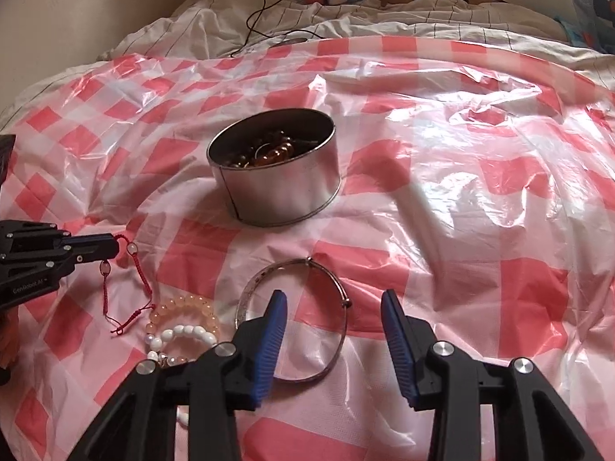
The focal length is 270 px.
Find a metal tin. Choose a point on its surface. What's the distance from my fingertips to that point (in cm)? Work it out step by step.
Where the fingertips would meet: at (336, 306), depth ≈ 12.9 cm
Metal tin: at (287, 192), depth ≈ 17.7 cm
Forward = object depth - fingertip depth = 17.7 - 12.9 = 4.8 cm
Right of the fingertips ≈ -3.2 cm
Down from the fingertips ≈ -6.2 cm
Straight-line distance = sqrt(forward^2 + right^2 + down^2) = sqrt(4.8^2 + (-3.2)^2 + (-6.2)^2) = 8.5 cm
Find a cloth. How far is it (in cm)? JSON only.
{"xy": [519, 204], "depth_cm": 15.3}
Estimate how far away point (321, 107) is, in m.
0.282
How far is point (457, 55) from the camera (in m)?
0.331
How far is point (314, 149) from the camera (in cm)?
16.8
